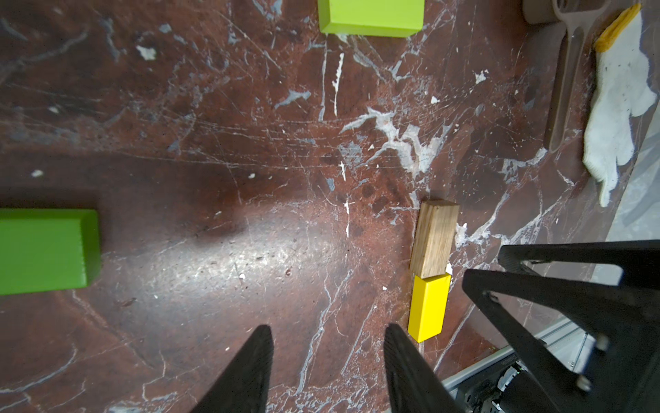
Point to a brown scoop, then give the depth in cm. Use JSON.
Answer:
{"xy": [567, 78], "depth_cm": 19.8}

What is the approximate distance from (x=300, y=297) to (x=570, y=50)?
0.28 metres

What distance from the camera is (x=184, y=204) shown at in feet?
0.40

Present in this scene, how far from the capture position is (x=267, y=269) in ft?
0.49

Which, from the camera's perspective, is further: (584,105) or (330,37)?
(584,105)

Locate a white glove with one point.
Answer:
(617, 96)

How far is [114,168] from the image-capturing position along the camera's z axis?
10.5 cm

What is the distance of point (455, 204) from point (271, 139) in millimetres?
154

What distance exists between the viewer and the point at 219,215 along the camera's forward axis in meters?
0.13

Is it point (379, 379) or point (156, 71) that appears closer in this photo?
point (156, 71)

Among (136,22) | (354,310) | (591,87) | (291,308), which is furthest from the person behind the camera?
(591,87)

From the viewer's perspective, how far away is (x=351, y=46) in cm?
13.6

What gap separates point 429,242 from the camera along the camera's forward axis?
0.611 ft

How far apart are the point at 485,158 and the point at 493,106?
0.04m

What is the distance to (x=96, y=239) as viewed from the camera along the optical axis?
106 mm

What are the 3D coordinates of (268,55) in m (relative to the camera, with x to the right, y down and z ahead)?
(-0.031, -0.072, 0.119)

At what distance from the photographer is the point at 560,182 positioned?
282 millimetres

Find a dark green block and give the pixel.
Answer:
[43, 250]

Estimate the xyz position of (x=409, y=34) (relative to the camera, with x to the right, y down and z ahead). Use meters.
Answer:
(0.050, -0.099, 0.142)

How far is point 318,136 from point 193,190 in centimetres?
7.5
